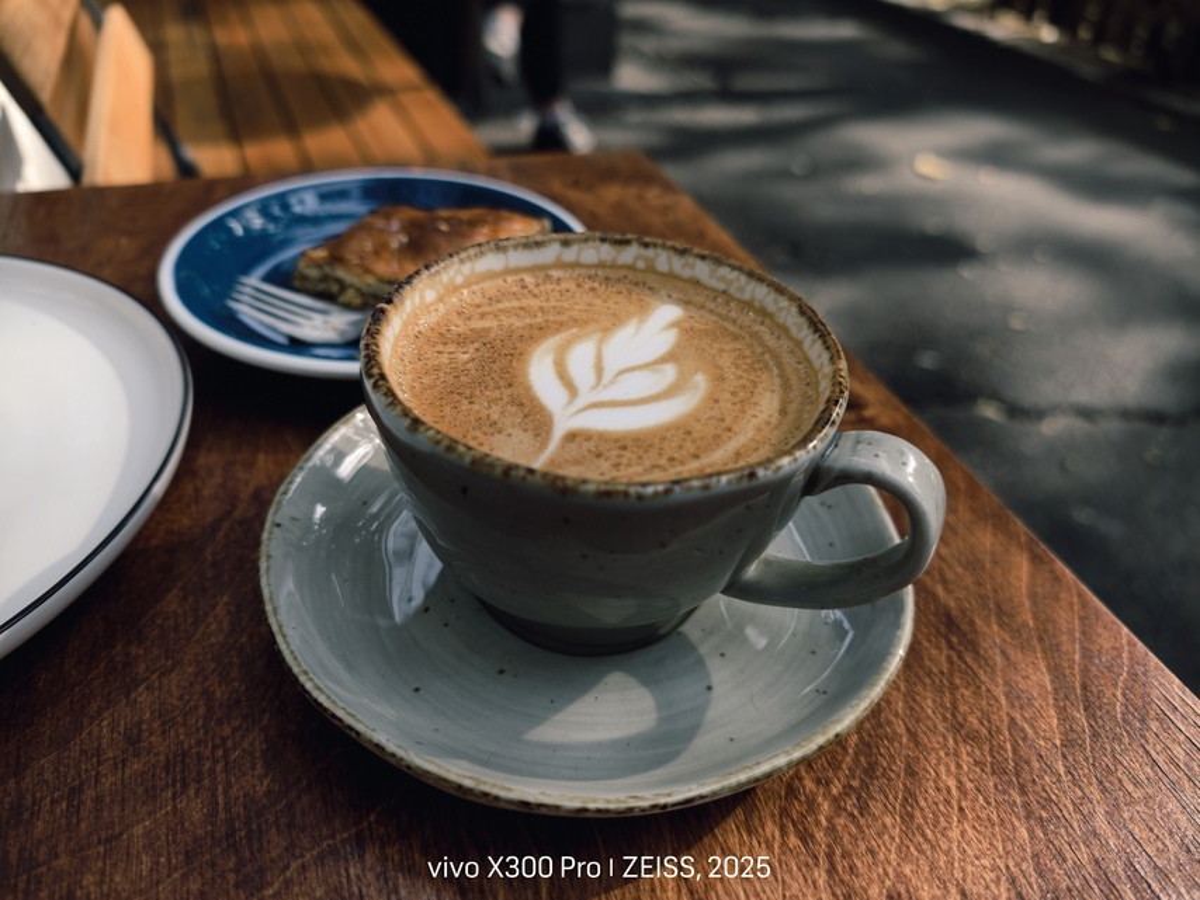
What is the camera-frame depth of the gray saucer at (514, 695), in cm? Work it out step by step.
Opposite edges: (259, 548), (909, 647)
Physical size parallel to the image plane ≈ 17.1 cm
Size in the image = √((909 − 259)² + (647 − 548)²) = 657 px
Focal length ≈ 830 px
Distance from the camera = focal length × physical size / size in the image = 830 × 17.1 / 657 = 21.6 cm
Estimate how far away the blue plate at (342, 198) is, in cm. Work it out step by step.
Opposite edges: (158, 289), (584, 228)
Physical size parallel to the image plane ≈ 16.2 cm
Size in the image = √((584 − 158)² + (289 − 228)²) = 430 px
Distance from the camera = focal length × physical size / size in the image = 830 × 16.2 / 430 = 31.3 cm
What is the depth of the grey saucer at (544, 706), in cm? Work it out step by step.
Opposite edges: (258, 558), (905, 654)
Physical size parallel to the image plane ≈ 17.0 cm
Size in the image = √((905 − 258)² + (654 − 558)²) = 654 px
Distance from the camera = focal length × physical size / size in the image = 830 × 17.0 / 654 = 21.6 cm
